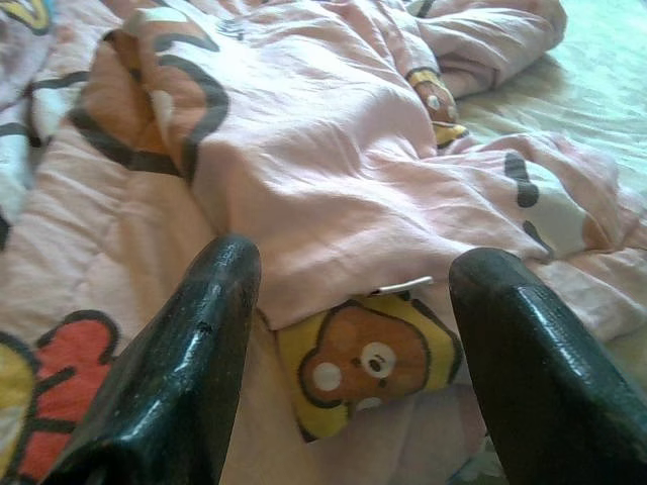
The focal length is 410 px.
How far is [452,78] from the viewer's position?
36.3cm

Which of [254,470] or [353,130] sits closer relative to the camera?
[254,470]

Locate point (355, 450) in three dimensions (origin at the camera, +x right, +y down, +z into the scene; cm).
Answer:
(1.3, 8.2, 16.1)

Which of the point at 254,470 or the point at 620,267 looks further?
the point at 620,267

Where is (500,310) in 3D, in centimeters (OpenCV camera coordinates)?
(3.3, 1.2, 7.6)

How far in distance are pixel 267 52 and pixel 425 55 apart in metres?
0.137

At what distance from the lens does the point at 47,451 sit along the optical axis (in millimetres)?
137

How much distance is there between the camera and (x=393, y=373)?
5.72 inches

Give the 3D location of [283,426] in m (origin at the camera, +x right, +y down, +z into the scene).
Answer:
(-0.015, 0.069, 0.154)

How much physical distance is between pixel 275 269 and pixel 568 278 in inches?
5.01

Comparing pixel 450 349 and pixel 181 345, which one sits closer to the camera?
pixel 181 345

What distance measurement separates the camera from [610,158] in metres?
0.226

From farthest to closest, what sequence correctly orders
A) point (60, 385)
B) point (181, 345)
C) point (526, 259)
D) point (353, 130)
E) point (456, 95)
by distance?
1. point (456, 95)
2. point (353, 130)
3. point (526, 259)
4. point (60, 385)
5. point (181, 345)

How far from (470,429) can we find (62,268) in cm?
19.1

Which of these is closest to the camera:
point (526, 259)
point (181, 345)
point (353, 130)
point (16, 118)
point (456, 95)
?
point (181, 345)

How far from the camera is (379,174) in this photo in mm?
198

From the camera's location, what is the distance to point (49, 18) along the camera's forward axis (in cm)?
30.1

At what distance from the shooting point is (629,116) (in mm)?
391

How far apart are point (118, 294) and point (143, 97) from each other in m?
0.110

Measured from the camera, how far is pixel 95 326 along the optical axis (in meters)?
0.157

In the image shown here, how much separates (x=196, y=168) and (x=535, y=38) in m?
0.406

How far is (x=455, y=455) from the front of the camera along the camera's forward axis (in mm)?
185
